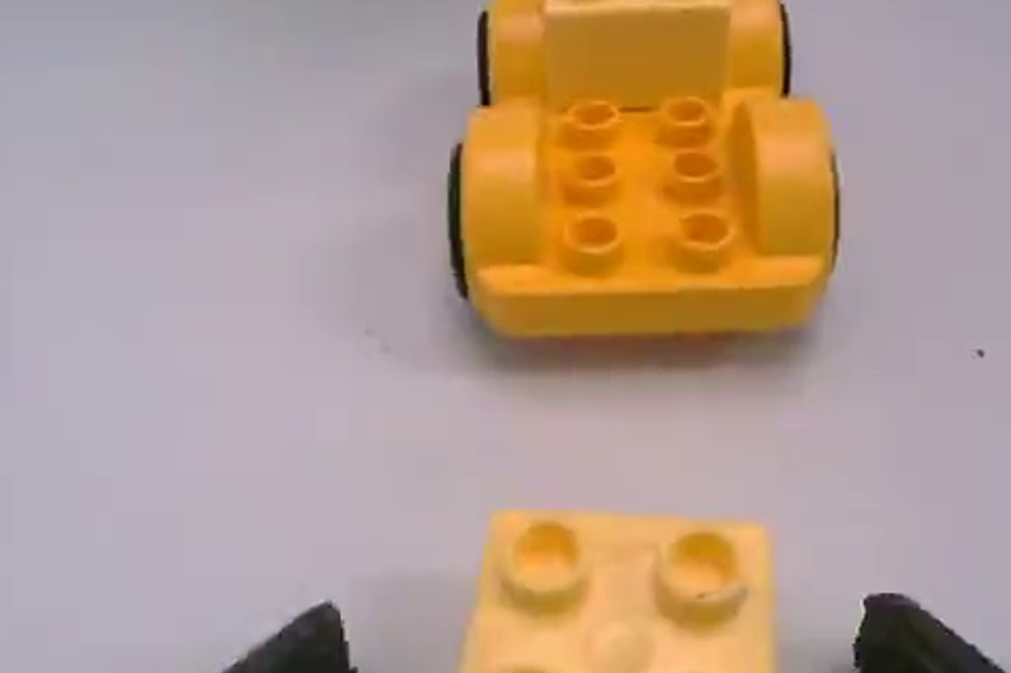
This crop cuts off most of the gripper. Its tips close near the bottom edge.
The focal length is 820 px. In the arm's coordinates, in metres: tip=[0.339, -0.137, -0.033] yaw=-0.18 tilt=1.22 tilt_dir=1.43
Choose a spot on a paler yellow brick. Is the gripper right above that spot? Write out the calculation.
Paler yellow brick: at (637, 47)
Where the gripper would land: (606, 646)
Gap right in the image ≈ 0.009 m
Gap up in the image ≈ 0.092 m
Image right, in the arm's axes = (cos(yaw), sin(yaw)) = (cos(-0.18), sin(-0.18)) = (0.984, -0.179)
Image up, in the arm's axes = (-sin(yaw), cos(yaw)) = (0.179, 0.984)
Move = gap right × image right + gap up × image up = 0.009 × (0.984, -0.179) + 0.092 × (0.179, 0.984) = (0.025, 0.089) m
New position = tip + move = (0.339, -0.137) + (0.025, 0.089) = (0.364, -0.048) m
Length of the move = √(0.025² + 0.089²) = 0.092 m
Lined up (within 0.02 m)? 0.092 ≥ 0.02, so no
